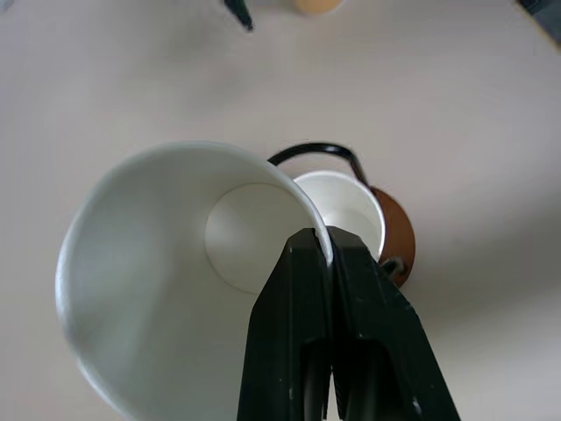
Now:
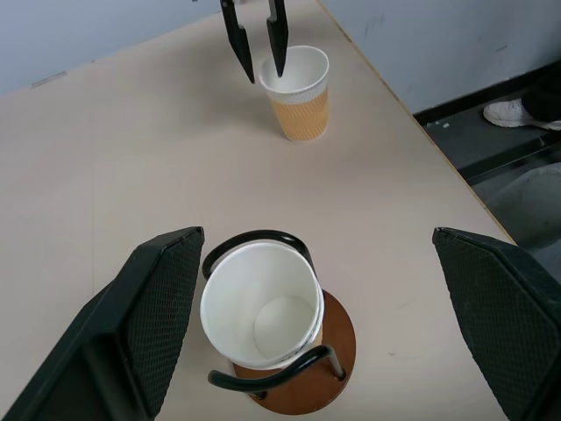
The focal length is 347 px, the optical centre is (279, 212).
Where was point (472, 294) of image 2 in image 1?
on the gripper
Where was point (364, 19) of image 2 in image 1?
out of view
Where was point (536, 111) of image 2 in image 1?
out of view
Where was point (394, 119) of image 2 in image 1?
out of view
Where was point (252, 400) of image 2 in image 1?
hidden
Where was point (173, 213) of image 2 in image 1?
[195, 128]
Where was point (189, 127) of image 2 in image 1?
[187, 21]
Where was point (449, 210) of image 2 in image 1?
[514, 69]
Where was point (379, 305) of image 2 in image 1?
[436, 193]
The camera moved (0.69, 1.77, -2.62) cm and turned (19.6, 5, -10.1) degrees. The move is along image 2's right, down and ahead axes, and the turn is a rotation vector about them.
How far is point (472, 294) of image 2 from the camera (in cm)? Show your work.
In image 1: it moves with the camera, so can't triangulate
Estimated depth: about 8.3 cm
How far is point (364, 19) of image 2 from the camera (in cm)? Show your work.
In image 1: out of view, so can't triangulate
Estimated depth: about 81.4 cm
